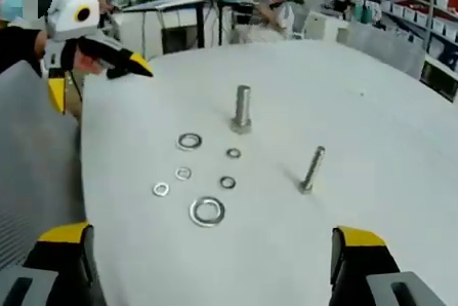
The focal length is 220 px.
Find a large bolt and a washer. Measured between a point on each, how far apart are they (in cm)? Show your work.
Large bolt: pixel (240, 124), depth ≈ 31.2 cm
Washer: pixel (208, 200), depth ≈ 23.1 cm
Offset across the image ≈ 9.9 cm
Depth offset = 31.2 - 23.1 = 8.1 cm
Total distance = √(offset across the image² + depth offset²) = √(9.9² + 8.1²) = 12.8 cm
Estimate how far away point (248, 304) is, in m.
0.144
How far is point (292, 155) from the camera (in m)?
0.286
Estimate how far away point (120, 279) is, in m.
0.158
